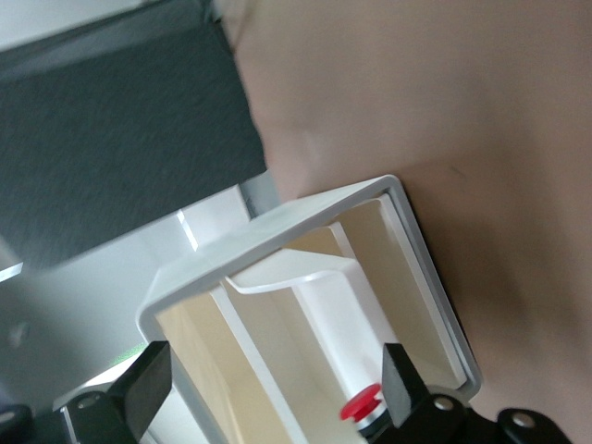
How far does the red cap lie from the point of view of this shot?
10.3 inches
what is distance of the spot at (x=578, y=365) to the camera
11.4 inches
